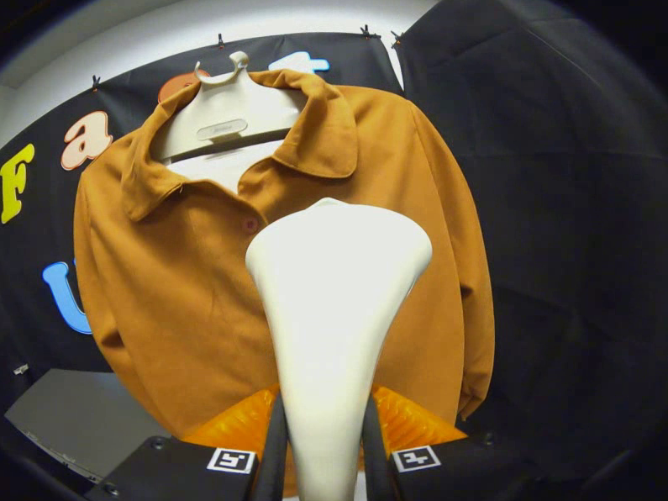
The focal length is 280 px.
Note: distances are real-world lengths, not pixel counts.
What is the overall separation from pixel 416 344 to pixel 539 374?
574 mm

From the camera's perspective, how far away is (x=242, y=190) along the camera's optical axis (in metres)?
0.214

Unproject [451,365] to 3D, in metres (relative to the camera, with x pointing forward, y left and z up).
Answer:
(0.232, -0.118, -0.128)

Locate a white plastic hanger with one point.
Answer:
[223, 116]

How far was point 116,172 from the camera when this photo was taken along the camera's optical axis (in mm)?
205

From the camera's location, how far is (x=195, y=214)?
0.212m

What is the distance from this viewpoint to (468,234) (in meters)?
0.233

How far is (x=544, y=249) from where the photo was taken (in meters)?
0.499

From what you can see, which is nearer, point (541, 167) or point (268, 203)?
point (268, 203)

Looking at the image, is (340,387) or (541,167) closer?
(340,387)

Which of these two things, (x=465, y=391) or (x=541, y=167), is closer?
(x=465, y=391)

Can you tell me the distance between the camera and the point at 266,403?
105 mm

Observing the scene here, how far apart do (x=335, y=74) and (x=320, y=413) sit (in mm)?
1028

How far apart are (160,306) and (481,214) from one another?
29.29 inches

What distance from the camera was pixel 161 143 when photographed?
0.700 ft

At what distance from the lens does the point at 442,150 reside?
23.0 centimetres

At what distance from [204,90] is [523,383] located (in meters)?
0.928

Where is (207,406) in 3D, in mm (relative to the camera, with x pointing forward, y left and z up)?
(221, 131, -185)
